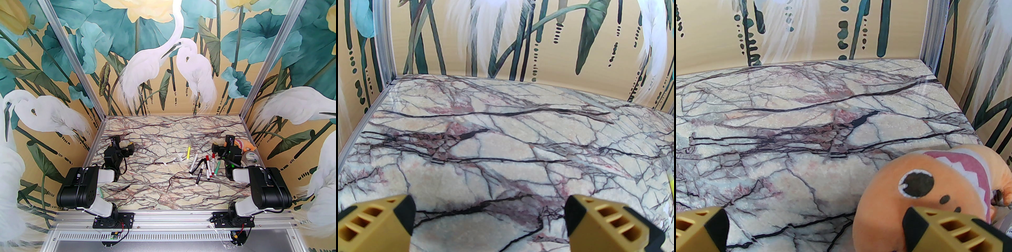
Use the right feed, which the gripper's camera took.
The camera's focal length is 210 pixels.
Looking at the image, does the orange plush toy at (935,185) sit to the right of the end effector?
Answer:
yes
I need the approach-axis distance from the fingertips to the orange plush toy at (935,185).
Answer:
0.5 inches
